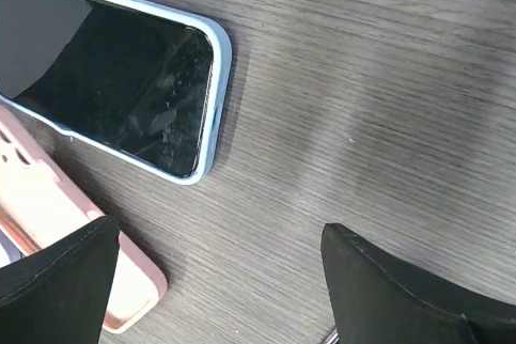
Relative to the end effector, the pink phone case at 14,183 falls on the left.
